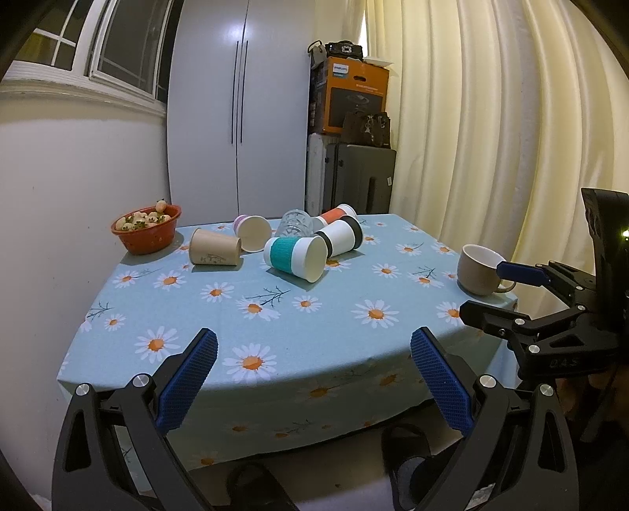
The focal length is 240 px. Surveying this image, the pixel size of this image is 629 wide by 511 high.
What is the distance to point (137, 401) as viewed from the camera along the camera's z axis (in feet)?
0.173

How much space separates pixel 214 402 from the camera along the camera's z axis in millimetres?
222

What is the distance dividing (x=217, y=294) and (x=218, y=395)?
0.175 meters

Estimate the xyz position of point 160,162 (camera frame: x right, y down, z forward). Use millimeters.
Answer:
(-1045, -677, 1293)

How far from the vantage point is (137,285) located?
0.352 m

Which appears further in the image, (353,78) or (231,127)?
(231,127)

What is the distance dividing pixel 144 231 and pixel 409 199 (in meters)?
1.328

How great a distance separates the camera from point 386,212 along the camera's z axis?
4.819ft

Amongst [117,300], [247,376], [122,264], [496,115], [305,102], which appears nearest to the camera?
[247,376]

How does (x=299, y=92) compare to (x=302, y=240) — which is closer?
(x=302, y=240)

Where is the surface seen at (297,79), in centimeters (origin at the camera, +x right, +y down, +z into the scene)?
(-12.6, -129.1, 135.3)

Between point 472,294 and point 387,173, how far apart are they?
113.7 centimetres

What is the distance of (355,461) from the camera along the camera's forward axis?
449mm

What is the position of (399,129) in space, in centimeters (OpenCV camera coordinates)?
(49.8, -78.9, 122.6)

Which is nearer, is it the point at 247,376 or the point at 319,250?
the point at 247,376

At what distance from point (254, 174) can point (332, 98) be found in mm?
758

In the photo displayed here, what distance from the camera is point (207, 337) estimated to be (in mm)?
100

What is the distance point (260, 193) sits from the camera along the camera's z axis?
5.559 ft

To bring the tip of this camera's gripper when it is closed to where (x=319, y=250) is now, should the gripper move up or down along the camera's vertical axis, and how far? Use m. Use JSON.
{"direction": "up", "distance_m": 0.055}

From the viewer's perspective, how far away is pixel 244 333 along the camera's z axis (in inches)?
11.46

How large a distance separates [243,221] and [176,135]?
1.407 metres

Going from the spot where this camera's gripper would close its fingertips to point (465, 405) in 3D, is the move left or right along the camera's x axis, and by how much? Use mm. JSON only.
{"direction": "right", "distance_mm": 50}

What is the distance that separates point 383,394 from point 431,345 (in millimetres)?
290

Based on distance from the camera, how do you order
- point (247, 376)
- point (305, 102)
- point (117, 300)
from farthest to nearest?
point (305, 102), point (117, 300), point (247, 376)

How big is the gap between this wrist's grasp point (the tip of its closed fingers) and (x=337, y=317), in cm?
20.6

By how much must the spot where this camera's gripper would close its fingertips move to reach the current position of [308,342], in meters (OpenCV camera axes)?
(-0.008, 0.063, 0.156)

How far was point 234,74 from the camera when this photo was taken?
1.210 m
